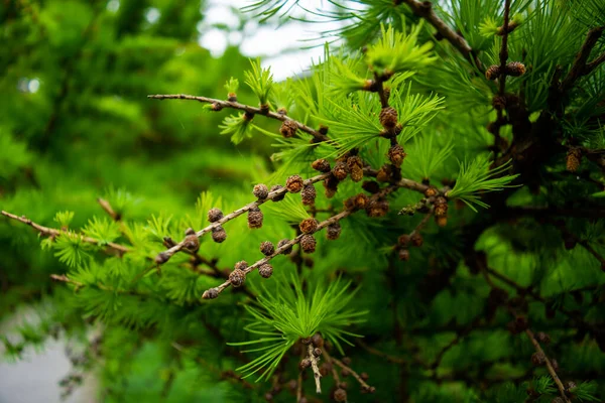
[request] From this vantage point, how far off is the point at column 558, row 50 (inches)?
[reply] Seen from the camera, the point at column 558, row 50 lies at a depth of 11.5 inches.
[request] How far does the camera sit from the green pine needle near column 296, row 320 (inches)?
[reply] In this image, the depth of the green pine needle near column 296, row 320 is roughly 10.6 inches.
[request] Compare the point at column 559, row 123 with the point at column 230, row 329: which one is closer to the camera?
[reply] For the point at column 559, row 123 versus the point at column 230, row 329, closer to the camera is the point at column 559, row 123.
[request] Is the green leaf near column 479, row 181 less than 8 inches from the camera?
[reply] No
